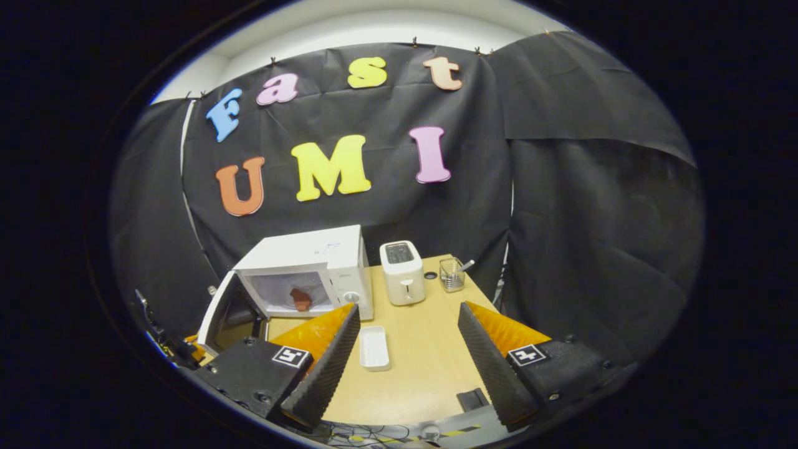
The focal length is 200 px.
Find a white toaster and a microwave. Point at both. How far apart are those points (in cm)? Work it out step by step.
White toaster: pixel (403, 267), depth: about 61.5 cm
Microwave: pixel (312, 262), depth: about 48.3 cm
Offset across the image: about 24.4 cm
Depth offset = 61.5 - 48.3 = 13.2 cm
Total distance = sqrt(offset across the image^2 + depth offset^2) = sqrt(24.4^2 + 13.2^2) = 27.7 cm
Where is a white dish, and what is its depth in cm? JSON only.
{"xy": [375, 360], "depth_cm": 41.2}
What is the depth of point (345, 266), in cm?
47.9
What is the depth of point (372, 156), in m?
0.865
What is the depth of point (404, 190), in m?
0.921
